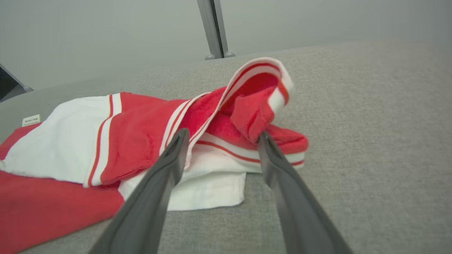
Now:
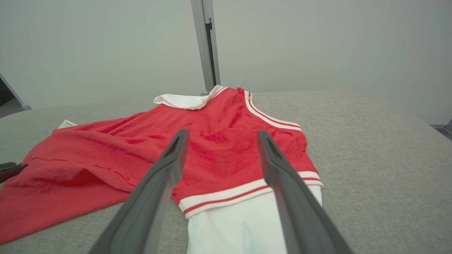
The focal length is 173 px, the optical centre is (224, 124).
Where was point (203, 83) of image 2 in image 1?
[207, 46]
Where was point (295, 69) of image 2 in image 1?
[319, 18]
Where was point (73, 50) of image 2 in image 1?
[57, 20]
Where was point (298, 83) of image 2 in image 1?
[322, 36]
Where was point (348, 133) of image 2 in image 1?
[410, 105]
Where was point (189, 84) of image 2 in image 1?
[190, 47]
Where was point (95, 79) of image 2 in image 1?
[87, 51]
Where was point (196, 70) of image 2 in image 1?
[196, 28]
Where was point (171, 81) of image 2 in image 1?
[169, 46]
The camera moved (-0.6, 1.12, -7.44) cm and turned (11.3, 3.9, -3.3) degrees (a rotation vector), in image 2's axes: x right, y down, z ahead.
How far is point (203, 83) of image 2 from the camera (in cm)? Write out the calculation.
Same point in image 1: (207, 46)
Lens distortion: small
Corrected for the turn = (207, 46) rotated by (-11.3, -3.9, 3.3) degrees = (200, 83)
Disparity in x = 200 - 203 = -3 px, too small to triangulate
Depth by eye: about 70.7 cm
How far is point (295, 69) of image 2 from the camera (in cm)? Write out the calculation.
Same point in image 1: (319, 18)
Lens distortion: small
Corrected for the turn = (319, 18) rotated by (-11.3, -3.9, 3.3) degrees = (301, 67)
Disparity in x = 301 - 295 = 6 px, too small to triangulate
Depth by eye: about 63.6 cm
